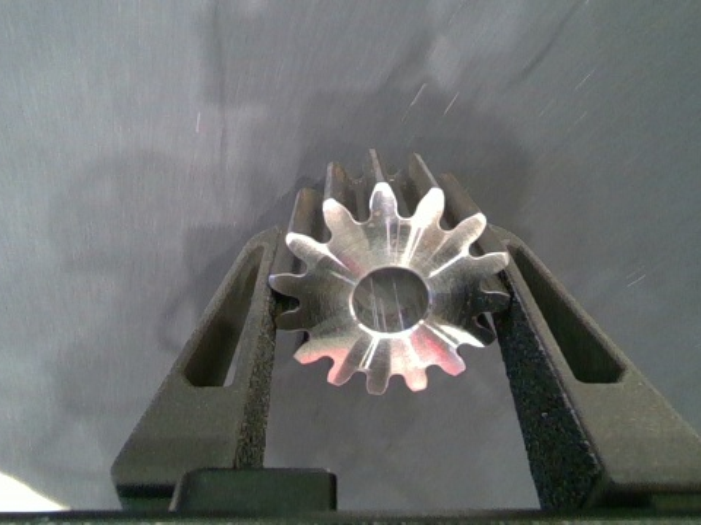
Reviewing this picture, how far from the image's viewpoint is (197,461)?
2.52 inches

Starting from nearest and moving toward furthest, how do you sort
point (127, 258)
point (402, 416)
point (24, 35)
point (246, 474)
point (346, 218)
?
point (246, 474), point (346, 218), point (24, 35), point (127, 258), point (402, 416)

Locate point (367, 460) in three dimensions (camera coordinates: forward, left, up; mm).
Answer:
(189, -7, -79)

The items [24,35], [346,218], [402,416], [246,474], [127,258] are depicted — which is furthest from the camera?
[402,416]

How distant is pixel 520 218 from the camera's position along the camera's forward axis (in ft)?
0.478

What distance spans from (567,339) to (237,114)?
10.0cm

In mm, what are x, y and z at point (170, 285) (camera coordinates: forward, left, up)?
(154, 59, -7)

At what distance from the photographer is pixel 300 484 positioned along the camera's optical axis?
0.195 feet

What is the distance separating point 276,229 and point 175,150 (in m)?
0.041

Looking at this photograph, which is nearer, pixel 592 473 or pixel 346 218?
pixel 592 473

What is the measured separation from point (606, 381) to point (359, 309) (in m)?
0.047

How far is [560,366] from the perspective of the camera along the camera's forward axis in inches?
3.11

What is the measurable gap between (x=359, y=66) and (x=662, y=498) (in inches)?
4.41

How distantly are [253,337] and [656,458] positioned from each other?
63mm

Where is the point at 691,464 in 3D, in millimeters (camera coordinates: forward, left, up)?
(65, -46, -27)

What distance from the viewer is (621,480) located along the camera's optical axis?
0.063 m

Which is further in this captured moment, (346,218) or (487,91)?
(487,91)

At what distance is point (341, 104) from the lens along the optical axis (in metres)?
0.131

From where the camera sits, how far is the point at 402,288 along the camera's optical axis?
10.1cm

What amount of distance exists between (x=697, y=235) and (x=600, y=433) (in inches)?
4.45

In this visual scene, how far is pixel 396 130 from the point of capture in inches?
5.27

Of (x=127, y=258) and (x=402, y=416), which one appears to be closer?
(x=127, y=258)

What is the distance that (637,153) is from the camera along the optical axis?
138 millimetres
